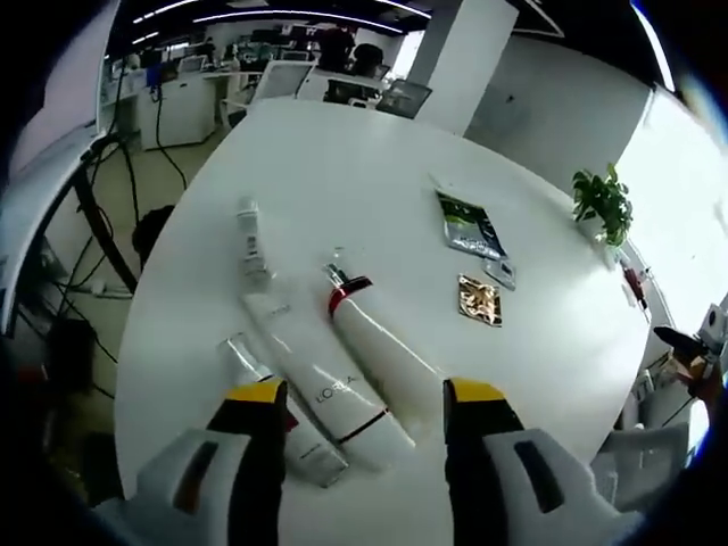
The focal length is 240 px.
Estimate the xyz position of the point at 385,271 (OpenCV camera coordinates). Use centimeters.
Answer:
(1.8, -0.2, 26.4)

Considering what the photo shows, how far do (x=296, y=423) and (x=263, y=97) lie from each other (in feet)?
5.51

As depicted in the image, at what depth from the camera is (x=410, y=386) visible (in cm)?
15.7

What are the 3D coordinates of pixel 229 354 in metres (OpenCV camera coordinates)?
(-0.108, 0.063, 0.156)

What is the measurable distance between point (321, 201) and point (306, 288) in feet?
0.47

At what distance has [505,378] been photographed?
21.3 cm

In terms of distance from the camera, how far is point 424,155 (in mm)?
556

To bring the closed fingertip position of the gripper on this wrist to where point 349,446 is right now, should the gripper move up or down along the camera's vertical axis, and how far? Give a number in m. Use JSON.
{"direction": "down", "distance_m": 0.062}

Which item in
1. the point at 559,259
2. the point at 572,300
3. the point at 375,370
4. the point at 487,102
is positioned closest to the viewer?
the point at 375,370

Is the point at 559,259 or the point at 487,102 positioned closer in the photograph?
the point at 559,259

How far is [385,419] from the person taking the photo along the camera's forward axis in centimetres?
14.0

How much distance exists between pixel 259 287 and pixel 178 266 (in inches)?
3.96

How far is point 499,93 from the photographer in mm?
2296

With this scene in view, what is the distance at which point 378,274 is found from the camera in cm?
25.8

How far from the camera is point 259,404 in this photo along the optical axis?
0.263 ft

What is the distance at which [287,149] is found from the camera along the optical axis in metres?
0.40

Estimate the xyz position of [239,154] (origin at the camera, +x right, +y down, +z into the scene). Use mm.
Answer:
(-237, -218, 355)

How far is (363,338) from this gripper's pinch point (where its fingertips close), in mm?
52

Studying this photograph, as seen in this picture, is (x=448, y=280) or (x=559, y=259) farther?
(x=559, y=259)

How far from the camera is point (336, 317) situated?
18.8 cm

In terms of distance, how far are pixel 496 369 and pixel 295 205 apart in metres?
0.31

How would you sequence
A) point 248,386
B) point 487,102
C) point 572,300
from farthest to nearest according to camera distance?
1. point 487,102
2. point 572,300
3. point 248,386

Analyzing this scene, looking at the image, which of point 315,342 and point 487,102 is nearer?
point 315,342

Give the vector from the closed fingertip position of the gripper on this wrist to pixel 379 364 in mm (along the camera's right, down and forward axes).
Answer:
(10, 16, 42)

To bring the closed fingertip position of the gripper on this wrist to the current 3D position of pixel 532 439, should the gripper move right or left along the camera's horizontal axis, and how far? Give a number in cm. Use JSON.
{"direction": "right", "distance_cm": 5.1}

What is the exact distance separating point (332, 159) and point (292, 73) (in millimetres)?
1353

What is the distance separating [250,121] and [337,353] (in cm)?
61.7
